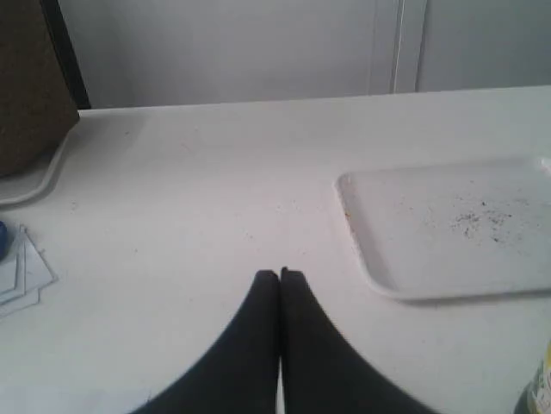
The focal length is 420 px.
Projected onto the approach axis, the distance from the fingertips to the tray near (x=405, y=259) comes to 9.0 in.
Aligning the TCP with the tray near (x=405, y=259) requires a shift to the right.
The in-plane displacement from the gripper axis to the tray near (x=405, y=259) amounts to 4.5 in to the right and 4.7 in down.
